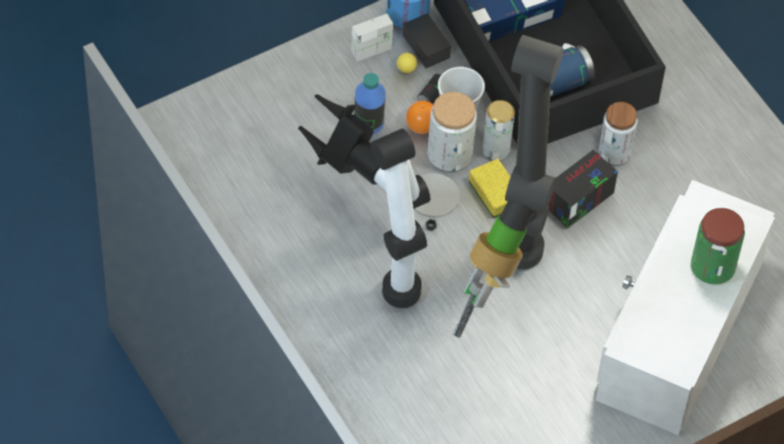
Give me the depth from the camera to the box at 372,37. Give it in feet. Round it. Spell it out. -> Eighteen feet.
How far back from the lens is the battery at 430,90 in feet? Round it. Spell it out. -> Eighteen feet.
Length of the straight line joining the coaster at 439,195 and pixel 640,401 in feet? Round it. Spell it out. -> Two feet.
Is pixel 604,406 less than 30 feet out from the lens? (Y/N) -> Y.
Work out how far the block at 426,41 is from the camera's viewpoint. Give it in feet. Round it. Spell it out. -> Eighteen feet.
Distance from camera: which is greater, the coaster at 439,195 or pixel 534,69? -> The coaster at 439,195.
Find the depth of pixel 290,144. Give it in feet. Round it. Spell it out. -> Seventeen feet.
